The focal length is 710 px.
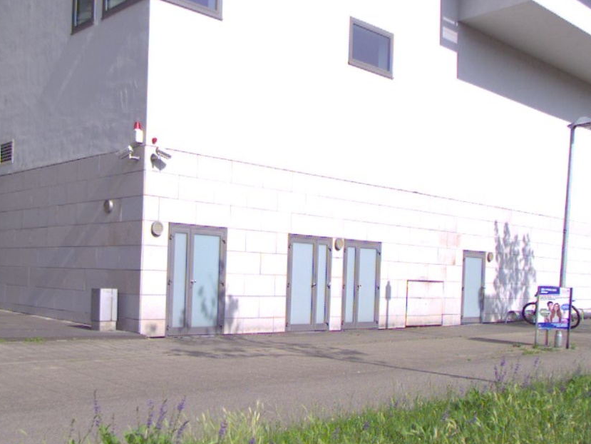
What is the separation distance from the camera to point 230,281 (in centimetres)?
1486

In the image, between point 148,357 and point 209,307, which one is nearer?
point 148,357

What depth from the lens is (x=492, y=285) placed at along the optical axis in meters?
22.5

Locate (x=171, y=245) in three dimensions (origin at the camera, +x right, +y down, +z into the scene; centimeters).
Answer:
(-245, 43, 1377)

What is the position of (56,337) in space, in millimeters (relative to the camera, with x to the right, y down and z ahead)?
(-4076, 1891, 11645)

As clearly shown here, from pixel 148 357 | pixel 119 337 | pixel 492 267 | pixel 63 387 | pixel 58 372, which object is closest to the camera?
pixel 63 387

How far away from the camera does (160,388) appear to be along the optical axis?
25.4 feet

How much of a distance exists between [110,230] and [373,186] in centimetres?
714

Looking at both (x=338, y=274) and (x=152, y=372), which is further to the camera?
(x=338, y=274)

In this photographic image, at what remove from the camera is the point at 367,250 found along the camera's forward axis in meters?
18.2

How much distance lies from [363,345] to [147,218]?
4.75 m

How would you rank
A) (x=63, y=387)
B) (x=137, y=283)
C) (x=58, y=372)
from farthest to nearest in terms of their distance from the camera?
(x=137, y=283) > (x=58, y=372) > (x=63, y=387)

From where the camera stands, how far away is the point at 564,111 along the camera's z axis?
26170mm

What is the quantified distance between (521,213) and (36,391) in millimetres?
19609

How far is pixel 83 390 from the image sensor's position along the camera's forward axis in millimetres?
7346

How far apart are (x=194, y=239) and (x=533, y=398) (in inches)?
333

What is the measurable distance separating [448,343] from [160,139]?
7024mm

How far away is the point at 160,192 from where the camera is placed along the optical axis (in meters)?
13.6

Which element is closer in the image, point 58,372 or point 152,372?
point 58,372

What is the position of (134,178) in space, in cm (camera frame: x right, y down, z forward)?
(-314, -82, 1363)

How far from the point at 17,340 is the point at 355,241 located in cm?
912

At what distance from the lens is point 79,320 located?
582 inches

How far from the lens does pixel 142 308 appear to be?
13.2 m
